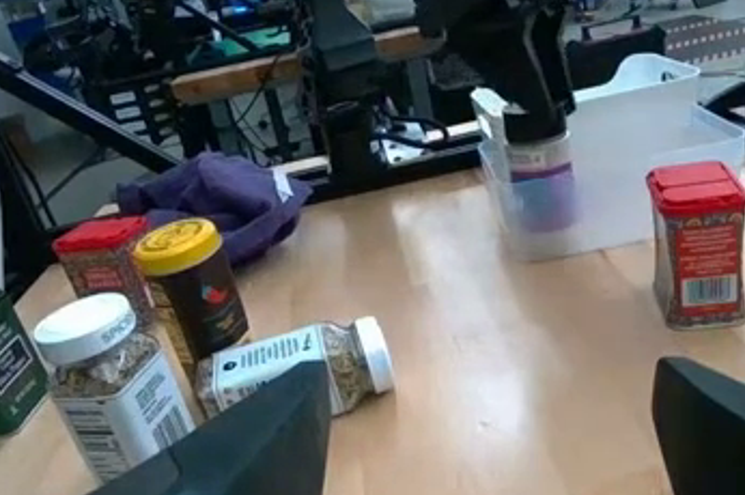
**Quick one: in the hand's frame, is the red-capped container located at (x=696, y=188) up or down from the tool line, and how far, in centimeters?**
down 4.1 centimeters

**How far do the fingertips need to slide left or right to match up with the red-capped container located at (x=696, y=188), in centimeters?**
right 14.3 centimeters

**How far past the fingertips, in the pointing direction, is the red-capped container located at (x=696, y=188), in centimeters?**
29.1 centimeters

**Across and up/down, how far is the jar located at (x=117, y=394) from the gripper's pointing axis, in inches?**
left 6.4 inches / down 4.8 inches

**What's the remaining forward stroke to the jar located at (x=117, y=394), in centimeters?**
19.7 centimeters

